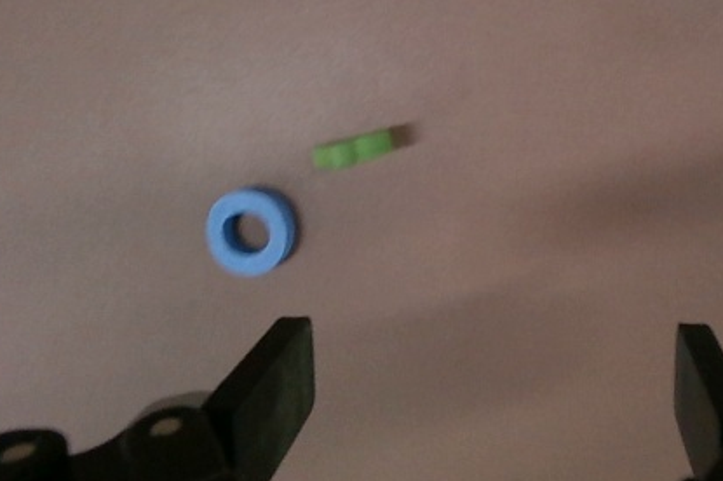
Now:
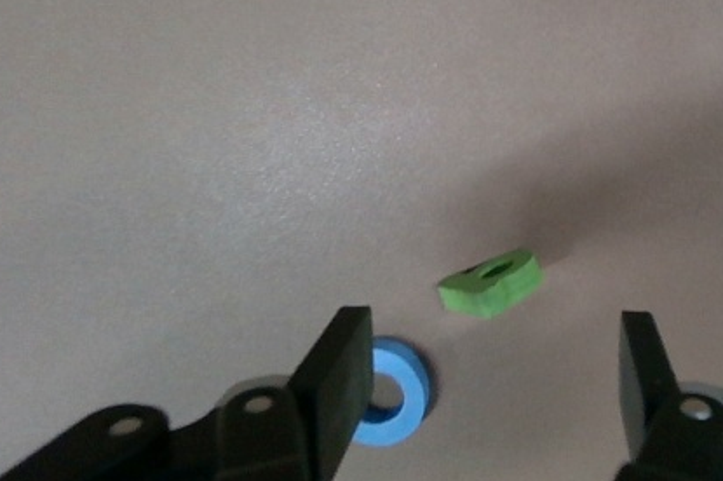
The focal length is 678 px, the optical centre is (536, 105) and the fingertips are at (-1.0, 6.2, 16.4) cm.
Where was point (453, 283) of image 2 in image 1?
[323, 145]
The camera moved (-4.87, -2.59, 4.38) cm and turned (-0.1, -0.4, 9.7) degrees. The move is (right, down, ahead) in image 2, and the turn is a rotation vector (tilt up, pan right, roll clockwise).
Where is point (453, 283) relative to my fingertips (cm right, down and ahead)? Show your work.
Same point in image 1: (323, 145)
Lens distortion: small
Without the rotation = (323, 145) rotated by (0.1, 0.4, -9.7) degrees = (338, 179)
Shift in x = 338 - 453 = -115 px
Pixels from centre = 338 - 536 = -198 px
Depth = (focal length * move right - pixels from centre * move ahead) / shift = (678 * (-4.87) - (-198) * 4.38) / (-115) = (-3301.86 - (-867.24)) / (-115) = -2434.62 / (-115) = 21.2 cm
Right of the camera = (x - centre x) * depth / focal length = (453 - 536) * 21.2 / 678 = -2.6 cm
Down from the camera = (y - centre y) * depth / focal length = (283 - 105) * 21.2 / 678 = 5.6 cm
Offset = (right, down, depth) - fingertips = (-2.6, 5.6, 21.2) - (-1.0, 6.2, 16.4) = (-1.6, -0.6, 4.8) cm
Between the fingers? no
